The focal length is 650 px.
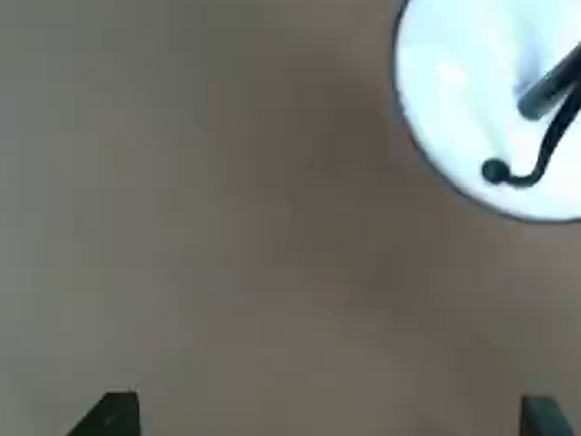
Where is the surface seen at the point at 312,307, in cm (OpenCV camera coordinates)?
(1.0, 3.7, 26.7)

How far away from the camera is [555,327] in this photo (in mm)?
270

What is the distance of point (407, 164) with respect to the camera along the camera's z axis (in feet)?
0.922

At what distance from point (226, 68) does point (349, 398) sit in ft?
0.493

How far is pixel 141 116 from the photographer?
0.921 feet

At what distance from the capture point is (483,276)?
273 mm

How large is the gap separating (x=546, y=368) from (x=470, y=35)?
15.1 cm

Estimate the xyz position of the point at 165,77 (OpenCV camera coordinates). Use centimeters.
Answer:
(-5.3, -6.1, 28.5)

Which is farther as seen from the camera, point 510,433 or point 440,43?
point 440,43

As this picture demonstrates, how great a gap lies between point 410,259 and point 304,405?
0.243 feet

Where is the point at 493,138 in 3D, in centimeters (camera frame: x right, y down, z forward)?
(9.0, -3.5, 27.7)

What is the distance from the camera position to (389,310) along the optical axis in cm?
26.9

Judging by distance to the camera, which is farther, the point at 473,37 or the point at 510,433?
the point at 473,37

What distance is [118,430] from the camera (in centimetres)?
13.5

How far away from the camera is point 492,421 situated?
0.262 meters

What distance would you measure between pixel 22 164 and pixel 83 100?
3.6 cm

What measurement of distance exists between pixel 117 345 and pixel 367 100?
14.7cm

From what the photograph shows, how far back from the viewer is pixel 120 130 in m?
0.279

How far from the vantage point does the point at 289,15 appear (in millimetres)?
294

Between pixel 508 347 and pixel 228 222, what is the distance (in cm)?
13.0
